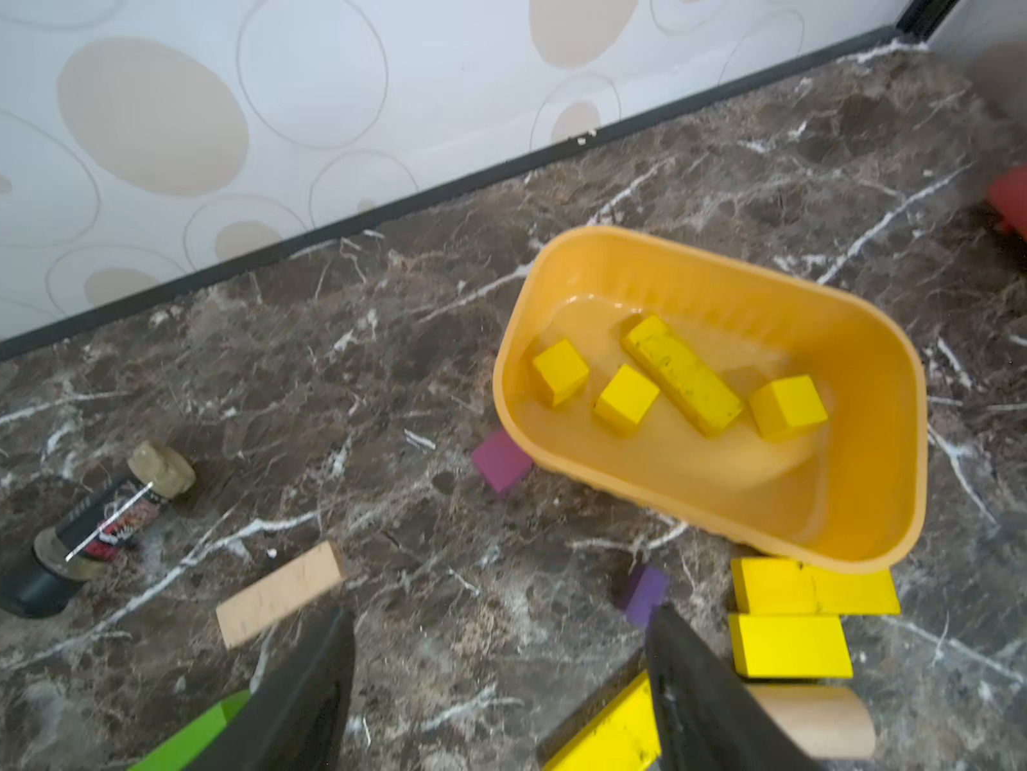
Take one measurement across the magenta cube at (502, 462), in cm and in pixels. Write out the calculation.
Real size ≈ 3.2 cm
Edge pixels: (484, 442), (518, 480)
Size in pixels = √((518 - 484)² + (480 - 442)²) = 51 px
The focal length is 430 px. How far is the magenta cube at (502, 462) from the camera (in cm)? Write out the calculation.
Depth = focal length × real size / size in pixels = 430 × 3.2 / 51 = 27.0 cm
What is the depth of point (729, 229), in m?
0.378
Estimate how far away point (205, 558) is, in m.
0.290
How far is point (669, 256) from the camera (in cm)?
29.6
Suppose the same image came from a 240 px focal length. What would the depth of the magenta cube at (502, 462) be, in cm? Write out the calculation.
Depth = focal length × real size / size in pixels = 240 × 3.2 / 51 = 15.1 cm
